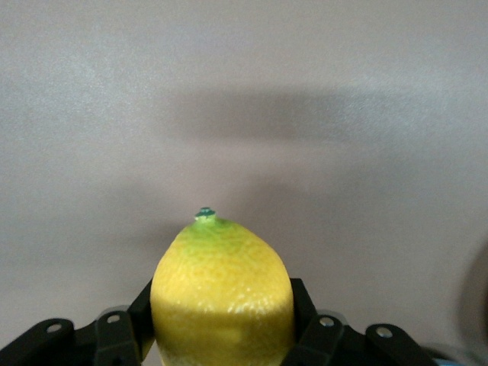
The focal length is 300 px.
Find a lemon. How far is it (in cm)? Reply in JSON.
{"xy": [223, 295], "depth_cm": 10.3}
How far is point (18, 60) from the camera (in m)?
0.172
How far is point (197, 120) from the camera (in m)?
0.193
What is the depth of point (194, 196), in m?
0.206
